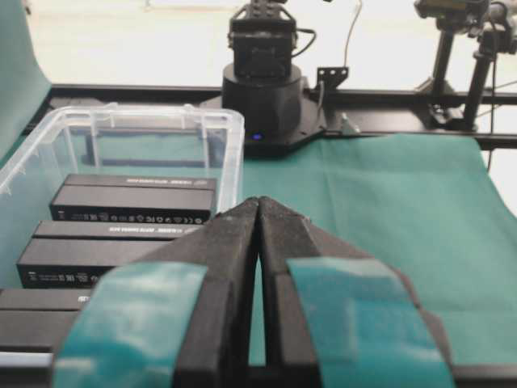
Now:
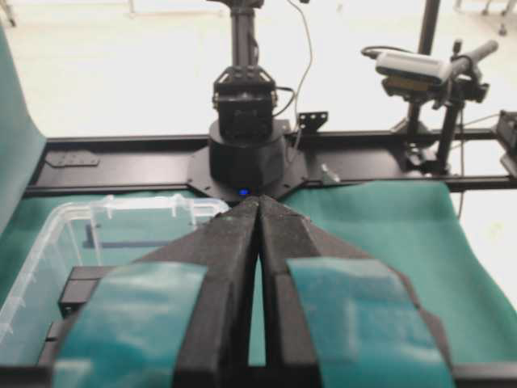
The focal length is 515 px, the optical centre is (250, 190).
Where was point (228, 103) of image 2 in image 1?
[244, 39]
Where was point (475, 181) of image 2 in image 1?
[506, 138]
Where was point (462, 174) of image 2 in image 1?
[492, 131]
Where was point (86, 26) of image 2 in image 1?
[101, 17]
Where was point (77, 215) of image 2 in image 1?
[77, 121]
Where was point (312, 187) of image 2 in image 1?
[330, 136]
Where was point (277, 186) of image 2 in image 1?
[293, 133]
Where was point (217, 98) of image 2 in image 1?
[233, 34]
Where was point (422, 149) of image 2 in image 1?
[448, 108]
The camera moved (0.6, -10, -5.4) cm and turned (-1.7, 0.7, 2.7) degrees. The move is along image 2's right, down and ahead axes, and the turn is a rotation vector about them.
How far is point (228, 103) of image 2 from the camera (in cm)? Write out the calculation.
Match in image 1: (244, 39)
Lens distortion: small
Corrected for the turn = (244, 39) rotated by (1.7, -0.7, -2.7) degrees = (230, 23)
Disparity in y = 23 - 103 = -80 px
Pixels from centre = 23 - 190 = -167 px
Depth = (focal length × move down - pixels from centre × move ahead) / disparity = (515 × (-10) - (-167) × (-5.4)) / (-80) = (-5150 - 901.8) / (-80) = -6051.8 / (-80) = 75.6 cm
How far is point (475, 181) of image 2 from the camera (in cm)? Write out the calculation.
Match in image 1: (506, 138)
Lens distortion: small
Corrected for the turn = (506, 138) rotated by (1.7, -0.7, -2.7) degrees = (496, 111)
Disparity in y = 111 - 181 = -70 px
Pixels from centre = 111 - 190 = -79 px
Depth = (focal length × move down - pixels from centre × move ahead) / disparity = (515 × (-10) - (-79) × (-5.4)) / (-70) = (-5150 - 426.6) / (-70) = -5576.6 / (-70) = 79.7 cm
